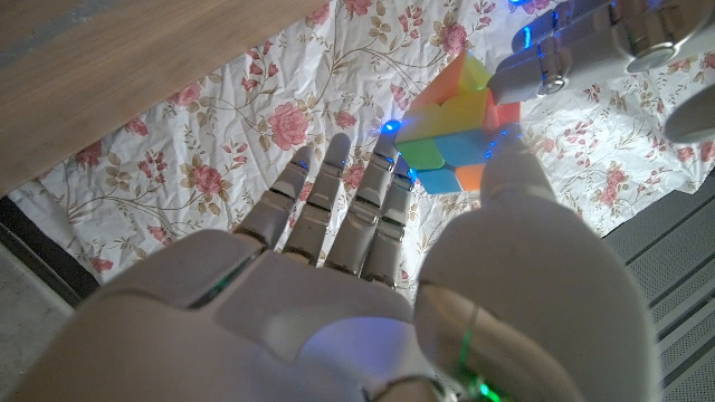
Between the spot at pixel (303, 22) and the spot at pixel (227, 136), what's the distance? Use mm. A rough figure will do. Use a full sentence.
Taking depth into account, the spot at pixel (303, 22) and the spot at pixel (227, 136) are 252 mm apart.
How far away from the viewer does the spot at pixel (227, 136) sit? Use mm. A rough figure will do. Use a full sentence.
From the lens, the spot at pixel (227, 136) is about 498 mm away.
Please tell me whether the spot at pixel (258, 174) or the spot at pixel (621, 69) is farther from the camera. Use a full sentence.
Measured from the camera, the farther of the spot at pixel (258, 174) and the spot at pixel (621, 69) is the spot at pixel (258, 174).
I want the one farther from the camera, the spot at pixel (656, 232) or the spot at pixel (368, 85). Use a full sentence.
Measured from the camera, the farther of the spot at pixel (656, 232) and the spot at pixel (368, 85) is the spot at pixel (656, 232).
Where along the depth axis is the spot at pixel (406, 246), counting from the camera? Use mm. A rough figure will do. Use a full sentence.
The scene depth at the spot at pixel (406, 246) is 635 mm.
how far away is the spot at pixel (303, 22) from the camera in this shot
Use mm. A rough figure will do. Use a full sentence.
The spot at pixel (303, 22) appears at a camera distance of 479 mm.
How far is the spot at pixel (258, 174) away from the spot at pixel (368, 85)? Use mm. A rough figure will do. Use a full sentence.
The 3D distance between the spot at pixel (258, 174) and the spot at pixel (368, 85) comes to 288 mm.
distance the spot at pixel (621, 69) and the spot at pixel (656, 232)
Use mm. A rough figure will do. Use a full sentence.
The 3D distance between the spot at pixel (621, 69) and the spot at pixel (656, 232) comes to 1842 mm.
